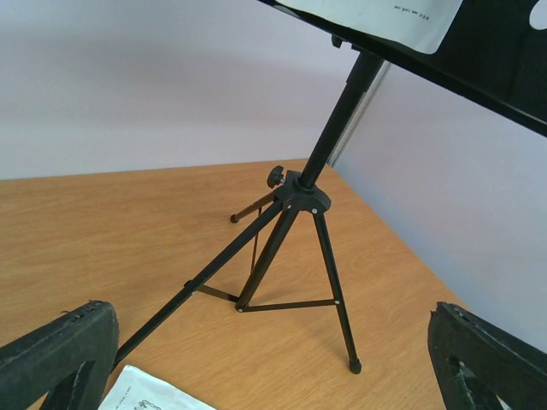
**Based on this photo, what's the distance between the surface at (265, 95) and the surface at (144, 250)?**
Approximately 42.0 centimeters

**How far into the scene is the surface at (282, 305), counting from the camera?**
Approximately 48.2 centimeters

**What's the camera depth reading for the surface at (282, 131)?**
Approximately 86.4 centimeters

**Please report the distance between the lens and the surface at (57, 346).**
Approximately 7.0 centimeters

**Tell me how much more distant the surface at (430, 238) is than the surface at (144, 250).**
Approximately 26.9 centimeters

**What distance is there between the surface at (57, 346) and the surface at (282, 305)?**
Approximately 43.2 centimeters

